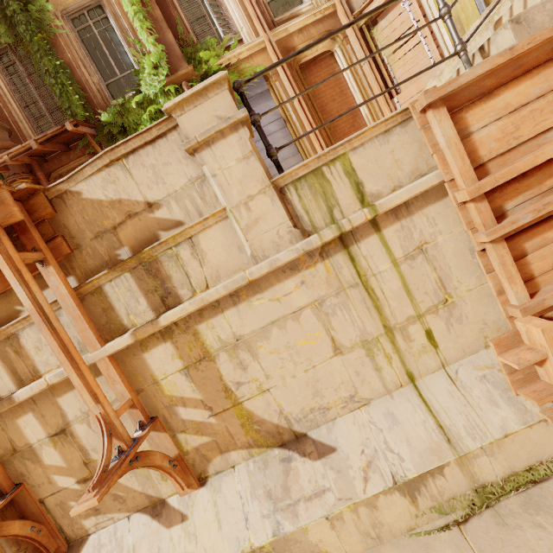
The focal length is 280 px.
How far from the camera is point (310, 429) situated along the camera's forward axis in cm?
297

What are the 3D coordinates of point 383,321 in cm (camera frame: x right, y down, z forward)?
(109, 46, 283)

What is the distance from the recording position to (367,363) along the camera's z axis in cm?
288

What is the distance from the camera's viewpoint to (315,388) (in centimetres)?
292

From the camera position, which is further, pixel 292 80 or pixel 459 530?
pixel 292 80

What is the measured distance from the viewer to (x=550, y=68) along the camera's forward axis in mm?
2400

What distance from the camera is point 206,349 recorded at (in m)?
2.90

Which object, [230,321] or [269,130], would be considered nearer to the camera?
[230,321]

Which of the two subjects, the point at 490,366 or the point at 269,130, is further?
the point at 269,130

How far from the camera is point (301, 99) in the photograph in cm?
755

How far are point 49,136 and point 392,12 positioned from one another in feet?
29.6

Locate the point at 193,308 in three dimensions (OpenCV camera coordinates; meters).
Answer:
(-0.81, 0.31, 2.71)

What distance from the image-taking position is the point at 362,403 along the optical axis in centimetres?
293

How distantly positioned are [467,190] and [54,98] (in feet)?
34.8

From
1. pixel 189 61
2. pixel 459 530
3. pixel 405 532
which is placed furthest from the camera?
pixel 189 61

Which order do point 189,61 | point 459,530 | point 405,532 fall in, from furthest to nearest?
point 189,61 → point 405,532 → point 459,530

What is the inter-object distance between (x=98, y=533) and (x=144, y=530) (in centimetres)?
62

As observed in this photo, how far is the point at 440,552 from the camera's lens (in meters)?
2.37

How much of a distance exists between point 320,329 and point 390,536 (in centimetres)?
203

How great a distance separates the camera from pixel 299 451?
9.58 ft

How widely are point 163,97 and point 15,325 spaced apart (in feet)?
22.6

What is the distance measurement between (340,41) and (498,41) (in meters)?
6.76

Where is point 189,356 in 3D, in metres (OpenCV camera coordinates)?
(-0.91, 0.84, 2.91)
